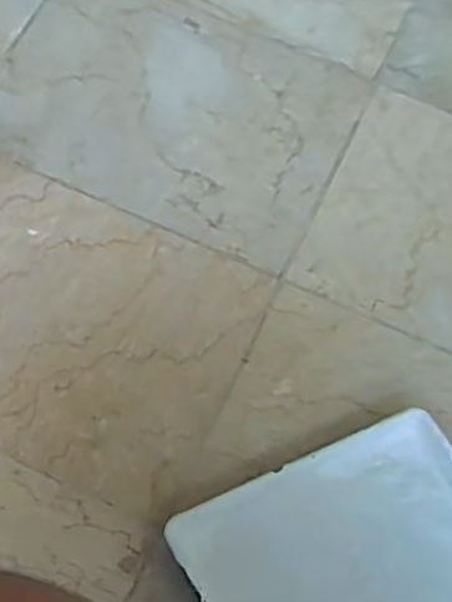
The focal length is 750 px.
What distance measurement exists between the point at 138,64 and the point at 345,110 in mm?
246

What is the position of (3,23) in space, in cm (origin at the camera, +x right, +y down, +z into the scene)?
(-26.1, -31.2, 94.9)

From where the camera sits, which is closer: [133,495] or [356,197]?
[133,495]

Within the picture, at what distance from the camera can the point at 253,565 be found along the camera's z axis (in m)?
0.65

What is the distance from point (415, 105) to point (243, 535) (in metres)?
0.56

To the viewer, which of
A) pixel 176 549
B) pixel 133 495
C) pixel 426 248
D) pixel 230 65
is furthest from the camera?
pixel 230 65

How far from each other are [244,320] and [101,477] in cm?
22.3

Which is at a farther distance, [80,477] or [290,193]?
[290,193]

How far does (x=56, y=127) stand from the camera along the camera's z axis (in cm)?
89.4

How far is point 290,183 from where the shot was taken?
89.4cm

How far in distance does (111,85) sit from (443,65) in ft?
1.29

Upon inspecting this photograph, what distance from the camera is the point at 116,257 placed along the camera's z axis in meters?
0.82

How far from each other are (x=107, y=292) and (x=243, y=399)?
0.18 meters

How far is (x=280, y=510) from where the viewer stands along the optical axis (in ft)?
2.19

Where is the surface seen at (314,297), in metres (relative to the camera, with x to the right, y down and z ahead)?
(0.092, 0.001, 0.824)

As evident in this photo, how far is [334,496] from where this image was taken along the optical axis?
0.68m

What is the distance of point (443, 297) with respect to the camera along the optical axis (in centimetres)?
84.1

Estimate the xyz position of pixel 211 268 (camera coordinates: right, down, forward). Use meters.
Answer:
(-0.017, -0.030, 0.828)

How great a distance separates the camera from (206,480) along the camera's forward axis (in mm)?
708

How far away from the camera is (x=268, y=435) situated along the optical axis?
74.2 cm

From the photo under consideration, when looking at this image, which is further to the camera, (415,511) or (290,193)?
(290,193)

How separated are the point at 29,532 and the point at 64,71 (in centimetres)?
53.9

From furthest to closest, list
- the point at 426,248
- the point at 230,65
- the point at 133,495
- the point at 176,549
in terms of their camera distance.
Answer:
the point at 230,65 → the point at 426,248 → the point at 133,495 → the point at 176,549
